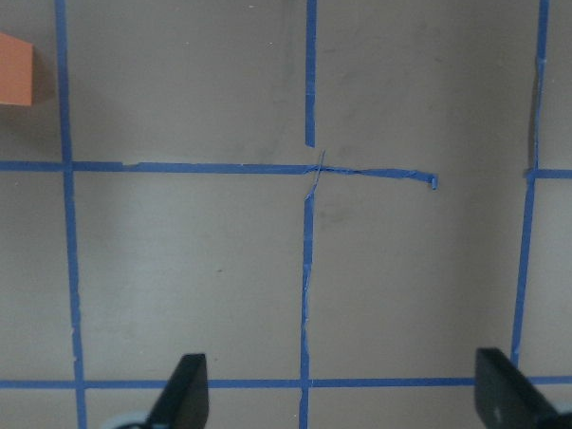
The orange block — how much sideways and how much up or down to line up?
left 278 mm, then up 169 mm

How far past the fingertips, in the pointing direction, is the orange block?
254 mm

